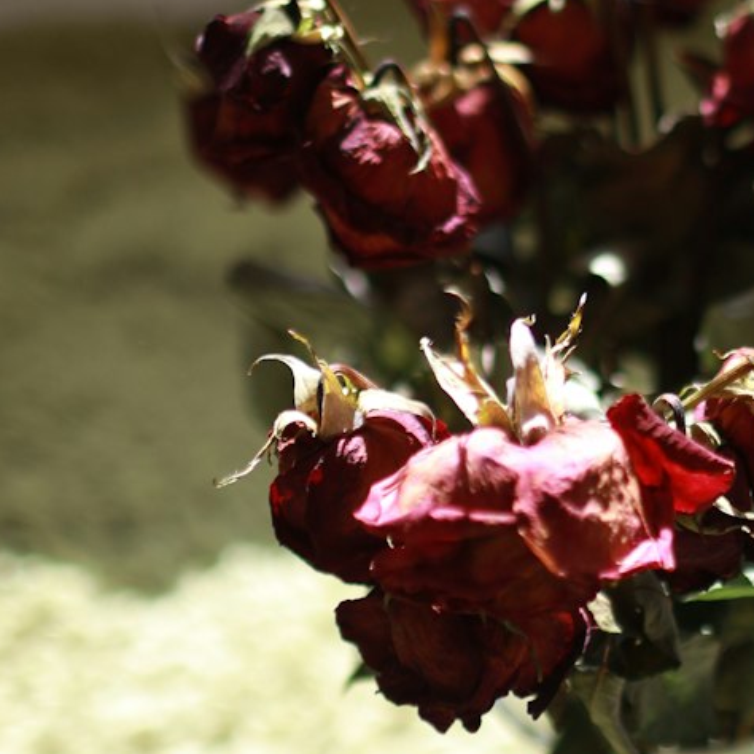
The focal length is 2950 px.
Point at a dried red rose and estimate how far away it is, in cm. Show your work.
Location: (541, 511)
Opposite edges: (379, 559), (732, 473)
Size in pixels = sqrt((732 - 379)^2 + (559 - 473)^2) = 363 px
True size: about 9.2 cm
Depth = focal length * true size / size in pixels = 2950 * 9.2 / 363 = 74.8 cm
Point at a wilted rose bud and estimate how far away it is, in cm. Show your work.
Location: (455, 656)
Opposite edges: (344, 637), (568, 664)
Size in pixels = sqrt((568 - 344)^2 + (664 - 637)^2) = 226 px
True size: about 6.0 cm
Depth = focal length * true size / size in pixels = 2950 * 6.0 / 226 = 78.3 cm
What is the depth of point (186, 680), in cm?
142.8
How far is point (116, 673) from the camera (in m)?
1.429
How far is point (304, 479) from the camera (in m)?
0.786
